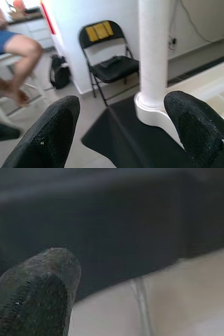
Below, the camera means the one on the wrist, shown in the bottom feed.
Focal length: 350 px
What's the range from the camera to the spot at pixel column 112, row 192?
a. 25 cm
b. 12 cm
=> a.
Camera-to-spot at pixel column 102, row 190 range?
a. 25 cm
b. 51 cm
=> a.
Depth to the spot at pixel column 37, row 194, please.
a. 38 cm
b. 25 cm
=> b.
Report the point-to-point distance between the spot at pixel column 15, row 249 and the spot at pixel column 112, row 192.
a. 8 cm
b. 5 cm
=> a.
